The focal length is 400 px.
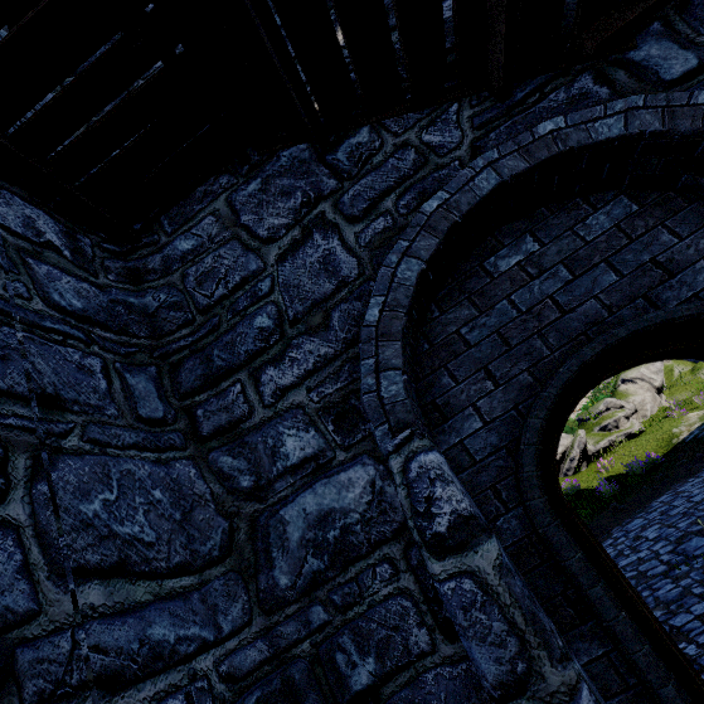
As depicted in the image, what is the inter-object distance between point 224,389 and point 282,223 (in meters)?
1.53

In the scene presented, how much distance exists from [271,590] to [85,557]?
1.19 metres

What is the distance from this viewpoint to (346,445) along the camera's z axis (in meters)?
2.80

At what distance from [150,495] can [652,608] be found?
6.89m

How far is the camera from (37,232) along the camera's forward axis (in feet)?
10.1

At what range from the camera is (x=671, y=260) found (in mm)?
3003

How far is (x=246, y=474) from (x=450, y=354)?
184 centimetres

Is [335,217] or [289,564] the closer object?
[289,564]

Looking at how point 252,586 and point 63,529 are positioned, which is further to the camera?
point 252,586

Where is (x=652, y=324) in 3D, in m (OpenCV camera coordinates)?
(2.04, -0.18, 2.79)

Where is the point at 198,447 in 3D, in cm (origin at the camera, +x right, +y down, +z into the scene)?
(-117, 73, 301)

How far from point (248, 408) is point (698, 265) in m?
3.43

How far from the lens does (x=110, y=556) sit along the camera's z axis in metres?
1.96

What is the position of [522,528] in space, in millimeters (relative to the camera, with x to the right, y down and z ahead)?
(1166, 1215, 2764)

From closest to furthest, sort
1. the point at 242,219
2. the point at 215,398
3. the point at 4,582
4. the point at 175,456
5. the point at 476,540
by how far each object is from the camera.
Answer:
the point at 4,582 → the point at 476,540 → the point at 175,456 → the point at 215,398 → the point at 242,219

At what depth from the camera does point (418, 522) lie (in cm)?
229

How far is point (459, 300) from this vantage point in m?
3.39

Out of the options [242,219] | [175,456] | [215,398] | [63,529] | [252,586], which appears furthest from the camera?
[242,219]

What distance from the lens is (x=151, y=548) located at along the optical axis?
7.26ft

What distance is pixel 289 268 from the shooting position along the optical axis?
340cm

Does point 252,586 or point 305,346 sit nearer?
point 252,586

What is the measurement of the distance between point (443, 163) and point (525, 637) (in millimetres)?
3173

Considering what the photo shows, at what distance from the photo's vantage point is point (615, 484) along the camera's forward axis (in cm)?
1441
